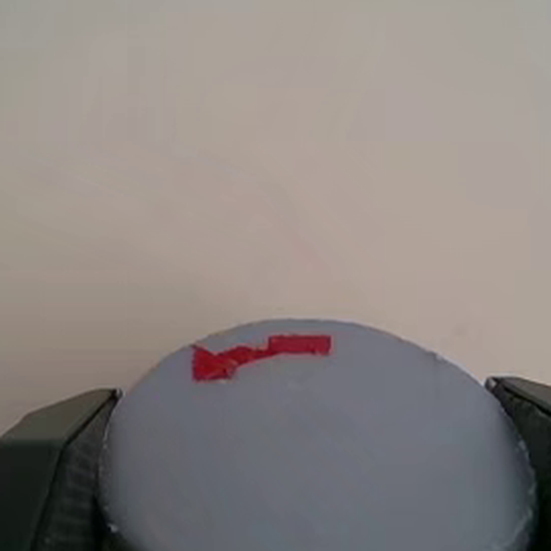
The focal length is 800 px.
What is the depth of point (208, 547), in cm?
7.3
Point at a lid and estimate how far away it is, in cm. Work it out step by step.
Position in the image: (319, 487)
Edges: (101, 500), (535, 500)
Apparent size = 535 - 101 = 434 px
Actual size ≈ 4.4 cm
Depth = focal length × actual size / apparent size = 800 × 4.4 / 434 = 8.1 cm
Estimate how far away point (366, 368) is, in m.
0.092
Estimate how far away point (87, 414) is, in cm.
8.7
